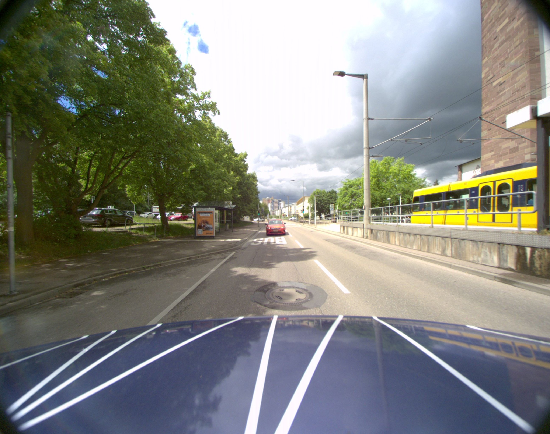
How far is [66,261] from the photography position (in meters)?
7.24

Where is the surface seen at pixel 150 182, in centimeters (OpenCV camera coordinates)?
(-997, -293, 1535)

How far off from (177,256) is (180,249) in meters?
1.95

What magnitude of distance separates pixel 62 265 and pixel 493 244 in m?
12.9

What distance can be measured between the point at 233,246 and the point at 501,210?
13892 millimetres

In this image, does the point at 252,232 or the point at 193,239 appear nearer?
the point at 193,239

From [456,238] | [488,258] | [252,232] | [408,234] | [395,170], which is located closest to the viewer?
[488,258]

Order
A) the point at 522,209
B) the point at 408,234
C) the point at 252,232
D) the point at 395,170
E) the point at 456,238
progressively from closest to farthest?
the point at 456,238, the point at 408,234, the point at 522,209, the point at 252,232, the point at 395,170

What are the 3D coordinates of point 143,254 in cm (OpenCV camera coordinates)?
(-591, 158, 863)

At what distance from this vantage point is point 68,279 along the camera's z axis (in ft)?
17.6

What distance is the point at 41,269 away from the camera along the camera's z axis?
20.4 ft

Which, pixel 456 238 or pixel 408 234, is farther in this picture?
pixel 408 234

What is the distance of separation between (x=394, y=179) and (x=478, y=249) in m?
35.4

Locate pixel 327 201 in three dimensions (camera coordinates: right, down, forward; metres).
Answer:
(18.90, -6.58, 71.02)

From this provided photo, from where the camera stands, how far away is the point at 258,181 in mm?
44168

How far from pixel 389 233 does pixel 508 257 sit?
4462 mm

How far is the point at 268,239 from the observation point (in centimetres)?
1510

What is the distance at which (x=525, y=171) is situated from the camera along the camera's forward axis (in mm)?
8340

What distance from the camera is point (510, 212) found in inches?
346

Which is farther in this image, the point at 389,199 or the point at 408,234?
the point at 389,199

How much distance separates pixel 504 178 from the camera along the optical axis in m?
9.03

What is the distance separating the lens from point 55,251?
7.60 m

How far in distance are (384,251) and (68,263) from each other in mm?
12086
